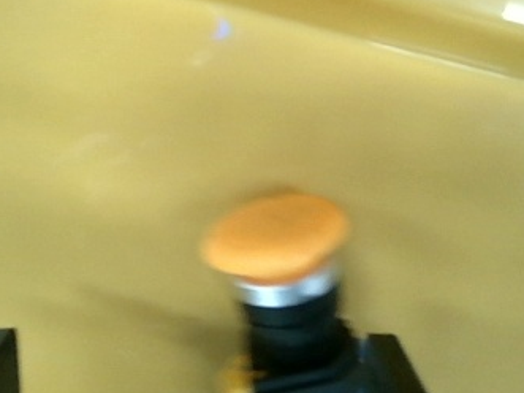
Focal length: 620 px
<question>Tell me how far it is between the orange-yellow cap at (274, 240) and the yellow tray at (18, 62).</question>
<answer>9.0 cm</answer>
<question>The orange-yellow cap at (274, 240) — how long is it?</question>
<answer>4.0 cm</answer>
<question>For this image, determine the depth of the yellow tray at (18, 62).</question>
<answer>17.9 cm</answer>
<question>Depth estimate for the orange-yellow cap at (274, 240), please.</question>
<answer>16.4 cm</answer>
